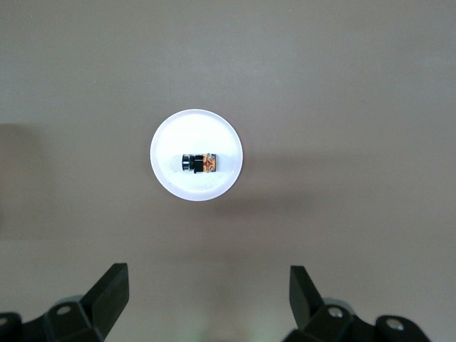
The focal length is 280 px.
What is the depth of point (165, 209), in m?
0.593
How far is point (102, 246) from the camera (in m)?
0.615
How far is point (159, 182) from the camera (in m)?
0.582
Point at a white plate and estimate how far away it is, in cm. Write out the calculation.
Position in the image: (192, 131)
Edges: (150, 154), (242, 154)
Apparent size = 242 - 150 = 92 px
Real size ≈ 18.5 cm
Depth = focal length × real size / apparent size = 280 × 18.5 / 92 = 56.3 cm
